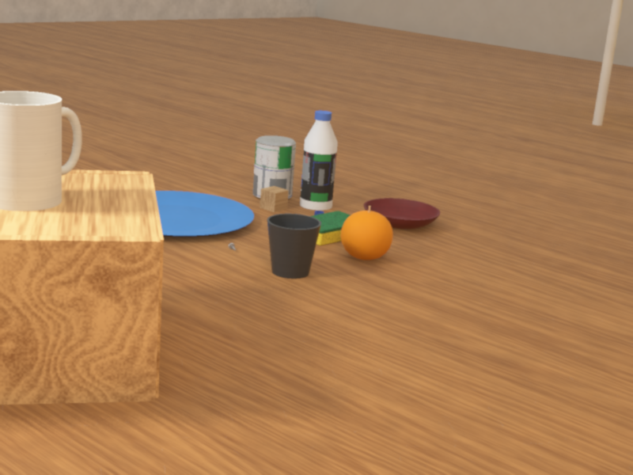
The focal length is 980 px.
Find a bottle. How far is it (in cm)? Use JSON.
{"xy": [319, 164], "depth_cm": 175.3}
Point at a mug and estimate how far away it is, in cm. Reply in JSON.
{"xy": [33, 150], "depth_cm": 102.7}
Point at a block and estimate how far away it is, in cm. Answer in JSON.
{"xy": [274, 199], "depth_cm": 173.7}
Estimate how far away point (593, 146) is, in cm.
255.3
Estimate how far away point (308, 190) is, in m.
1.77
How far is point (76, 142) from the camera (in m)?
1.11
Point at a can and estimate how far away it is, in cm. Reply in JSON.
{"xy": [274, 164], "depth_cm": 178.3}
